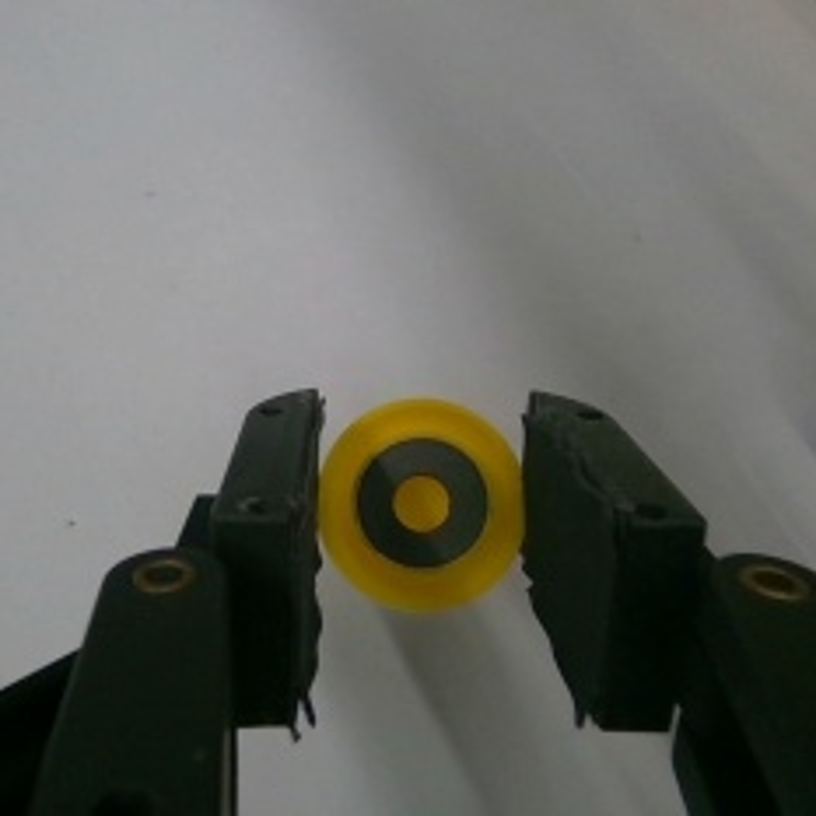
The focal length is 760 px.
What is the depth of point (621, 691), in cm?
7.1
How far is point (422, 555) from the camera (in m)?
0.087
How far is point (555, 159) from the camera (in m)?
0.164
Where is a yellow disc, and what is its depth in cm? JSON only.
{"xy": [432, 425], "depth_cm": 9.1}
